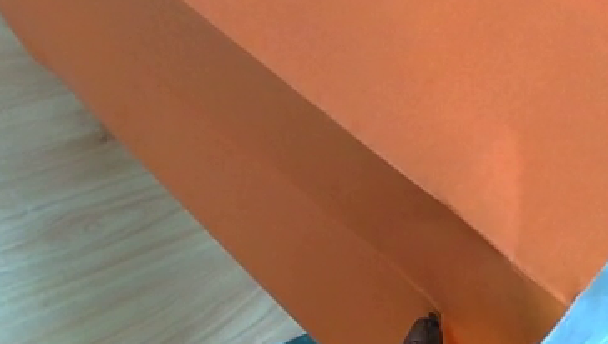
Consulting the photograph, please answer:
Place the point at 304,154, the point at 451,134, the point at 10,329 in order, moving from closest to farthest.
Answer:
the point at 451,134 → the point at 304,154 → the point at 10,329

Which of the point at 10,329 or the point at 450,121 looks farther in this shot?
the point at 10,329

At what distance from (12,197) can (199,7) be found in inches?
8.43

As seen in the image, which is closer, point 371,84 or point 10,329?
point 371,84

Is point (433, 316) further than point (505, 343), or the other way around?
point (433, 316)

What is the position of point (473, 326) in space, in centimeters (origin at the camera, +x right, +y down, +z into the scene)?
(2.7, 2.4, 11.0)

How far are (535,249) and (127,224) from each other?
0.256m

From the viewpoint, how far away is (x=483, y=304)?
103 millimetres

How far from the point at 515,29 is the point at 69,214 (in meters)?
0.250

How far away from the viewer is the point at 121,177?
32.2 cm

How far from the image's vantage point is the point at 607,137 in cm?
9.3

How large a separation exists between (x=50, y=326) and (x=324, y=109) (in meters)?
0.242

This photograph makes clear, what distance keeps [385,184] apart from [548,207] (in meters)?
0.025

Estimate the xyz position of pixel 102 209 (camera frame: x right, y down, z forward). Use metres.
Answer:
(-0.081, 0.017, 0.320)

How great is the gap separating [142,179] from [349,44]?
229 millimetres

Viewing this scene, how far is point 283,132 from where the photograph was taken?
0.410ft

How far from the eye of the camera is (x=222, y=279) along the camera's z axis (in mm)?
336

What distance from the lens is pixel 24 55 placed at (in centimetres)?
31.2

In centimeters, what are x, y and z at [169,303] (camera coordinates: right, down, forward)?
(-5.7, 5.8, 32.8)

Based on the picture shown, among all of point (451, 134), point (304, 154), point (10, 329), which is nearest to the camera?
point (451, 134)

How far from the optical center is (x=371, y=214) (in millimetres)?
117

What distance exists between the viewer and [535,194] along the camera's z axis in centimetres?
9.2

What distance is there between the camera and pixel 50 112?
1.031 feet
